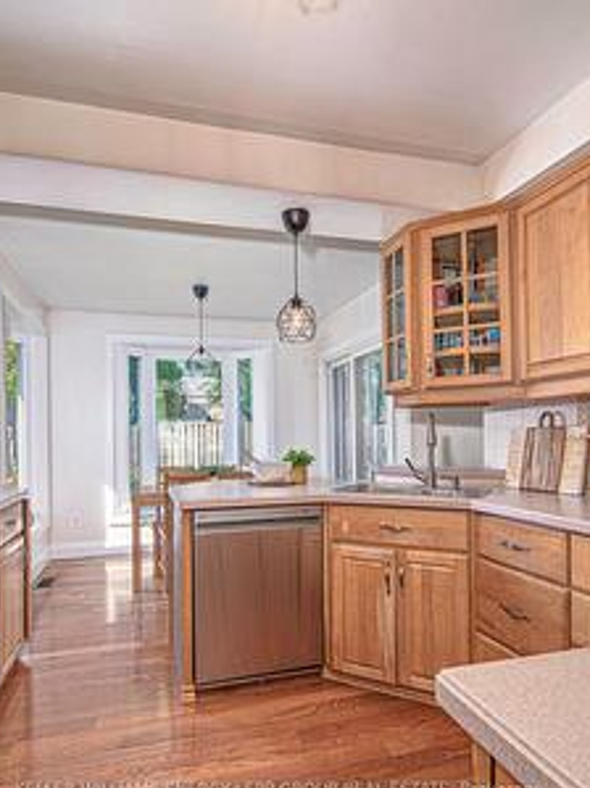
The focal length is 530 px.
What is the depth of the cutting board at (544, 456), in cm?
242.8
